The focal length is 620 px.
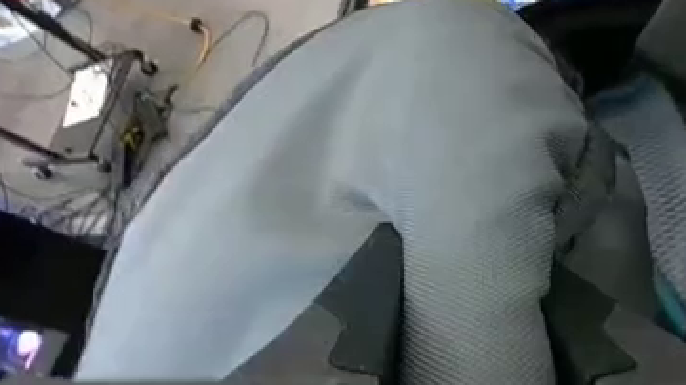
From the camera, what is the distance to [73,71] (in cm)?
333.0

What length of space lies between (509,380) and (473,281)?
13 millimetres

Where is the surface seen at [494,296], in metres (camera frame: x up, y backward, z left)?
(-0.013, -0.076, -0.019)

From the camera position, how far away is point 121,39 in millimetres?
3558

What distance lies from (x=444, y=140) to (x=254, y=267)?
52 mm

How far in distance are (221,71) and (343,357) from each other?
2.791 meters

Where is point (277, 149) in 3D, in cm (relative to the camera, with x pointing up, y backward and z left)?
(0.9, -13.4, 1.4)

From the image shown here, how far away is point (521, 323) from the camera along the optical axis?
74mm

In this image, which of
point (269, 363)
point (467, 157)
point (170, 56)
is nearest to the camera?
point (269, 363)

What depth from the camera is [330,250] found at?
116 mm

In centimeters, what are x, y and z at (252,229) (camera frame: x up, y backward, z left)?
(-0.7, -12.9, 1.8)

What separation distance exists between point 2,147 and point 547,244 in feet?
13.409

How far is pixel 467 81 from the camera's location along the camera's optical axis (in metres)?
0.100

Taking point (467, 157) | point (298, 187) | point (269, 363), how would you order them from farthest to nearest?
point (298, 187) → point (467, 157) → point (269, 363)

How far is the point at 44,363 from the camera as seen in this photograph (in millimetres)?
2396

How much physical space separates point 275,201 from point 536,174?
0.191 feet

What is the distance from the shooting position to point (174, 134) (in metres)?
2.756

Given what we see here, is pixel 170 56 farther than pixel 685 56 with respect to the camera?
Yes

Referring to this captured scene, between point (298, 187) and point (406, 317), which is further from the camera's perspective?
point (298, 187)

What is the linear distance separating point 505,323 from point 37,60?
14.220ft

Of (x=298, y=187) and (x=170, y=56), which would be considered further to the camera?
(x=170, y=56)

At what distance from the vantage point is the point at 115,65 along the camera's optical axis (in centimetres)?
306.4

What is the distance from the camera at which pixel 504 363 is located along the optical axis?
72 millimetres
